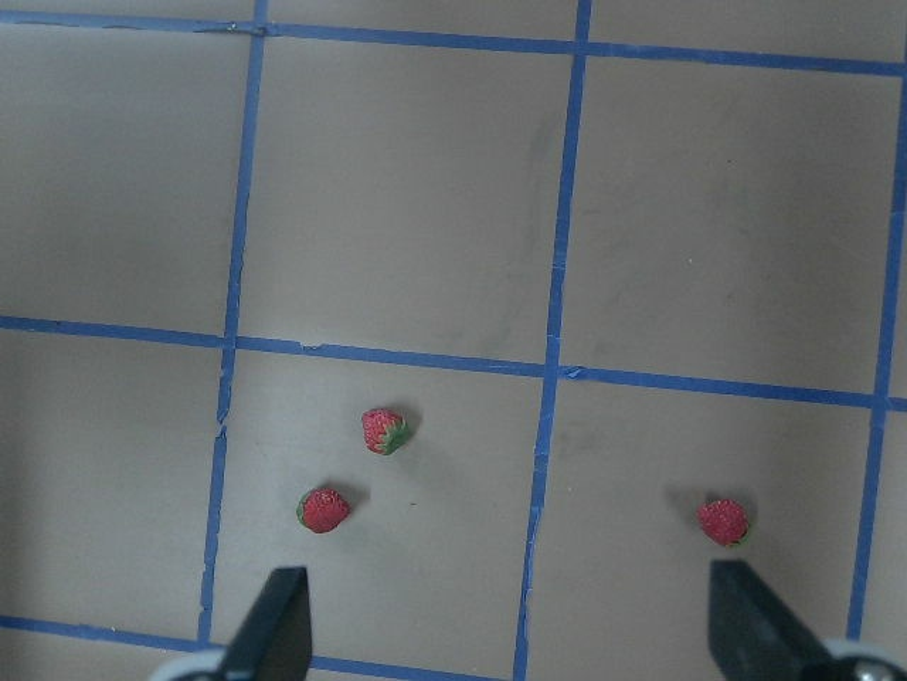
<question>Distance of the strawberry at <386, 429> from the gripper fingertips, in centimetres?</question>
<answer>31 centimeters</answer>
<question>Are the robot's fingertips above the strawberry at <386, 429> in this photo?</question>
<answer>no</answer>
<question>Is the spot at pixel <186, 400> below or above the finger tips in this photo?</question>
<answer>above</answer>
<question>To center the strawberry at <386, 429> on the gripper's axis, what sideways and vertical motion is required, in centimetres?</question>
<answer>6 centimeters to the left / 4 centimeters down</answer>
